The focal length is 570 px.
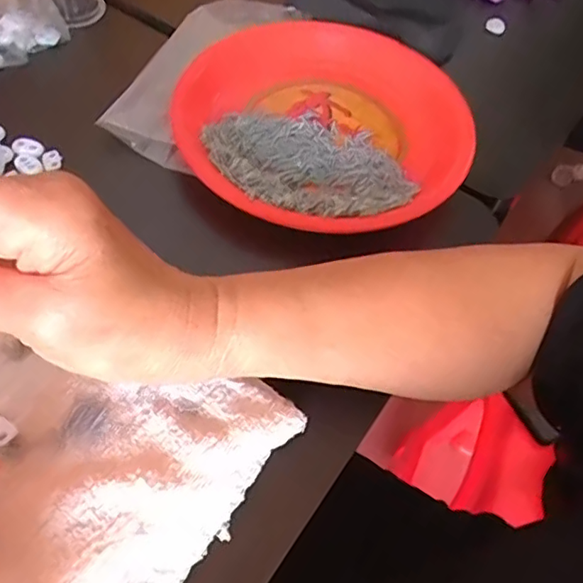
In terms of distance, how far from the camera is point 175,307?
0.222 metres

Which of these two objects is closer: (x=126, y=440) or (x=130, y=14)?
(x=126, y=440)

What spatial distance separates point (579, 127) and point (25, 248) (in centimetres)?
107.2

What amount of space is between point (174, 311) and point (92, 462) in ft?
0.342

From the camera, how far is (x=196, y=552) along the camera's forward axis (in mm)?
259

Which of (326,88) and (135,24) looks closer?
(326,88)

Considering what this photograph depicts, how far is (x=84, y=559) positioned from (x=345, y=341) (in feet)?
0.491

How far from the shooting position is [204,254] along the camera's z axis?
43.9 cm

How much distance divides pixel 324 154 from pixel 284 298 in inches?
8.19

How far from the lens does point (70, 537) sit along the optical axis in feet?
0.825

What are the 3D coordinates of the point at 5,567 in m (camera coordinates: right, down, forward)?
(-0.121, 0.117, 0.240)

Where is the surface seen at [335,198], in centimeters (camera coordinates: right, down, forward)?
(3.1, -6.6, 40.4)

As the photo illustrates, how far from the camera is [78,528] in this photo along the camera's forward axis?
0.254 m

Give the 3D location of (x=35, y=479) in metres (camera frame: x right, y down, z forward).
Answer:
(-0.121, 0.088, 0.267)

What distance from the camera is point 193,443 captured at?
10.88 inches

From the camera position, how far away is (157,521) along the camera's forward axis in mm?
255

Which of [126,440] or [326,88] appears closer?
[126,440]

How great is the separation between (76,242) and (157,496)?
0.129 m

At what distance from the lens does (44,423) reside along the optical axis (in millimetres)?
283

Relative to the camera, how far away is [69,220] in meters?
0.193

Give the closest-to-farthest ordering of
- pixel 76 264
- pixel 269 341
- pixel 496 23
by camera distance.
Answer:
1. pixel 76 264
2. pixel 269 341
3. pixel 496 23

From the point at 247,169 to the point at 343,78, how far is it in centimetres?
14.6

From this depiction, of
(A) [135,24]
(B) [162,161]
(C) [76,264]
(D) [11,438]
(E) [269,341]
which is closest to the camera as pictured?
(C) [76,264]
